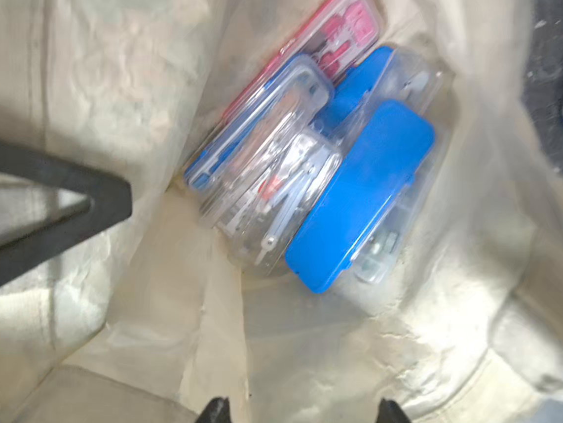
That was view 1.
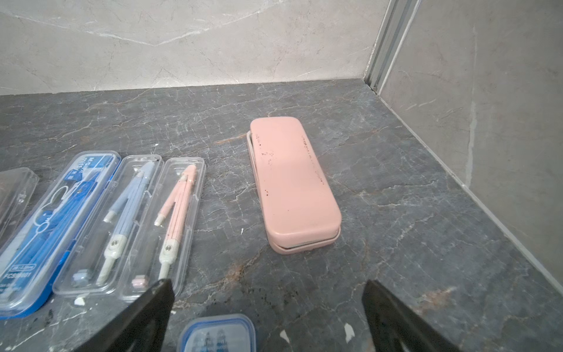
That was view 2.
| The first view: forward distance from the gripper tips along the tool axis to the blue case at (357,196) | 175 mm |
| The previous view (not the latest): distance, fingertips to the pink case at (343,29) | 255 mm |
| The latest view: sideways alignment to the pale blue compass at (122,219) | Left by 149 mm |
